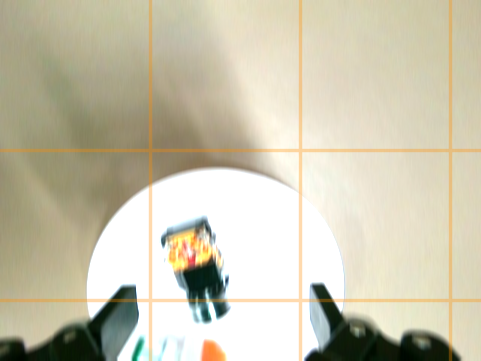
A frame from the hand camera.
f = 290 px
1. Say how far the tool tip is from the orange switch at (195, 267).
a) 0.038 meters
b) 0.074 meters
a)
